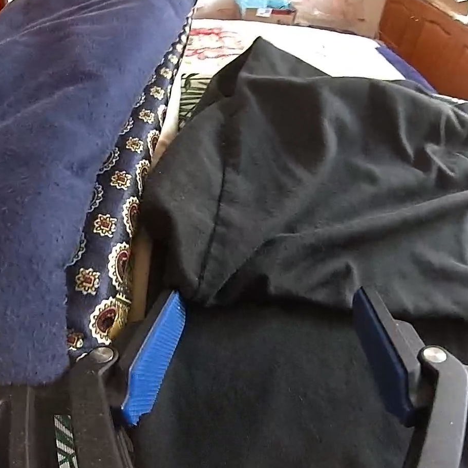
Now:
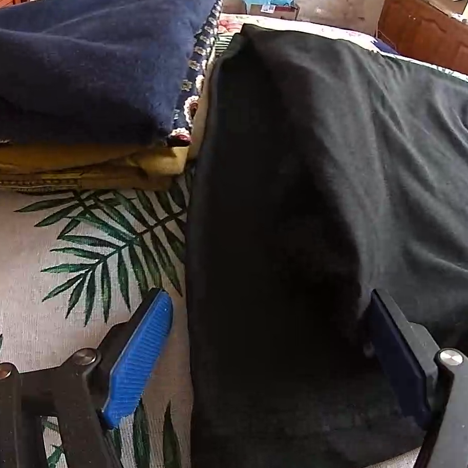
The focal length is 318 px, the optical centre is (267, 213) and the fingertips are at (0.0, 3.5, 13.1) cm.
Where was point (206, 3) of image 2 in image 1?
[129, 86]
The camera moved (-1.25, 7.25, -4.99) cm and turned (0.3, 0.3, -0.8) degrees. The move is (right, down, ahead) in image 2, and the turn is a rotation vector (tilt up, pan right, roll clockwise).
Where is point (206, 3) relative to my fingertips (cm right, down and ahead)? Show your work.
Same point in image 1: (129, 86)
Lens distortion: too large to triangulate
Depth ≈ 14.8 cm
Right of the camera ≈ -3.5 cm
Down from the camera ≈ -11.9 cm
Offset = (right, down, depth) − fingertips = (-3.5, -11.9, 14.8) − (0.0, 3.5, 13.1) = (-3.5, -15.4, 1.7) cm
Would closing now pinch that exact spot? no
